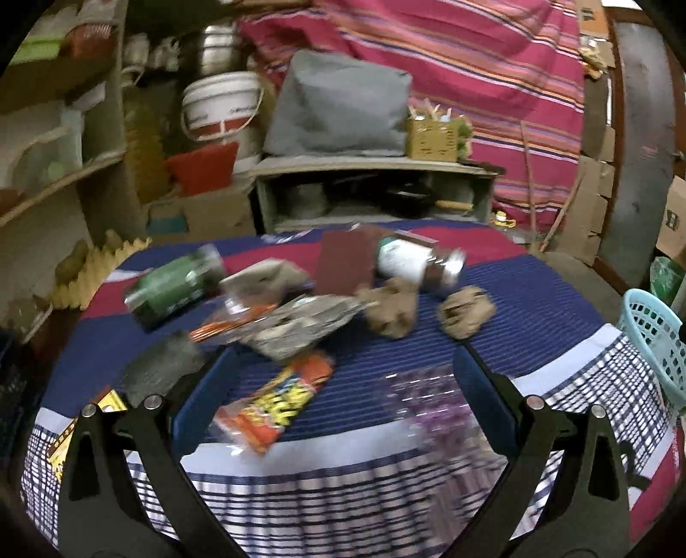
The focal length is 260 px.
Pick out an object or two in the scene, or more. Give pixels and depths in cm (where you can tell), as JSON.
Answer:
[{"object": "green packet", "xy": [176, 283], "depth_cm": 25.4}, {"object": "grey foil packet", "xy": [300, 326], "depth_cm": 18.0}, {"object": "orange snack wrapper", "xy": [274, 407], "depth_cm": 16.5}, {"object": "low shelf", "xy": [368, 189], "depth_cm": 88.0}, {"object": "grey cushion", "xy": [338, 107], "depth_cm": 68.0}, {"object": "purple clear wrapper", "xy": [432, 403]}]

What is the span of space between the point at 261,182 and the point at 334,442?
2.309 feet

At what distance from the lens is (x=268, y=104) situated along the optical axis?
0.808 m

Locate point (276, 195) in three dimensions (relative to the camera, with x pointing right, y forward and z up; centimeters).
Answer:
(-21.7, 81.8, 25.4)

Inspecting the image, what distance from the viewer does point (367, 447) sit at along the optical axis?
0.152 metres

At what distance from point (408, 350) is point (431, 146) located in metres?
0.693

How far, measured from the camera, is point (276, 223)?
825 mm

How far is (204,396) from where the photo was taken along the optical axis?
7.6 cm

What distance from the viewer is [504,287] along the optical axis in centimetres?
28.4

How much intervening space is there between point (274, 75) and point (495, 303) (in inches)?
44.31

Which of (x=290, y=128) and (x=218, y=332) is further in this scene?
(x=290, y=128)

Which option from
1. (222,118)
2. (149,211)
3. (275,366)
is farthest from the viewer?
(222,118)

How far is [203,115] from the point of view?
0.681 meters

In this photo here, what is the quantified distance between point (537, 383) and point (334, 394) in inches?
7.10

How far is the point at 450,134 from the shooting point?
27.12 inches

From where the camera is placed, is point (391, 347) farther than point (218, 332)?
Yes

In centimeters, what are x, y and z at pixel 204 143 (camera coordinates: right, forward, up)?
(-47.0, 73.4, 44.1)

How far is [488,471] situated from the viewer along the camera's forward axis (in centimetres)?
12.1
